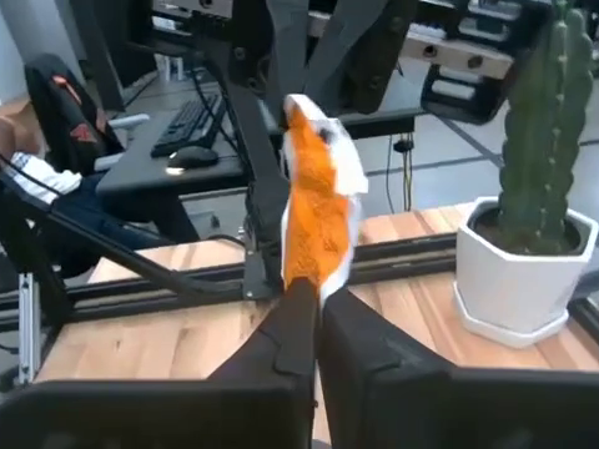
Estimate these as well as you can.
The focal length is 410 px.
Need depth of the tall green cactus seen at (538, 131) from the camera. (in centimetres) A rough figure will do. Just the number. 40
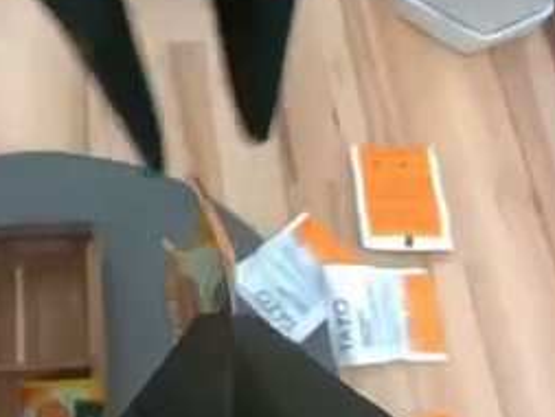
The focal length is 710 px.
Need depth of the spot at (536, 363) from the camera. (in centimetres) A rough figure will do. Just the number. 50
